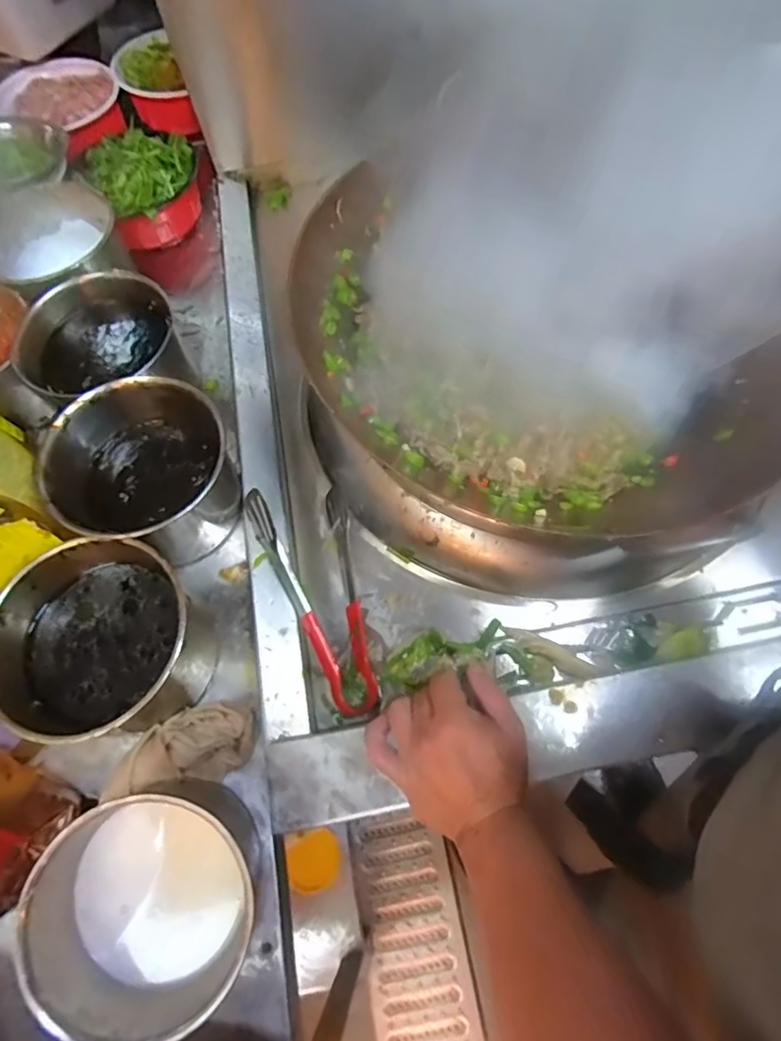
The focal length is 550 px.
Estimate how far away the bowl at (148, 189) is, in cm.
68.2
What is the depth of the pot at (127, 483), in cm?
51.3
